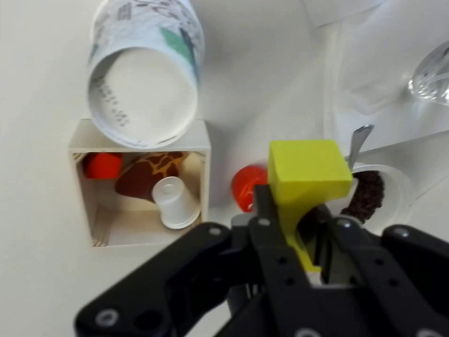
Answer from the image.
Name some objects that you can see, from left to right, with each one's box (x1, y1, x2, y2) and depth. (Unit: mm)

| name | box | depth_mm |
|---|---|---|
| white wooden box | [68, 119, 211, 247] | 417 |
| red plastic object | [83, 153, 122, 179] | 347 |
| white paper cup | [88, 0, 205, 149] | 179 |
| small white plastic cup | [152, 176, 201, 229] | 382 |
| red plastic object | [232, 166, 268, 212] | 400 |
| white bowl | [326, 163, 415, 235] | 437 |
| metal spoon | [348, 124, 374, 171] | 314 |

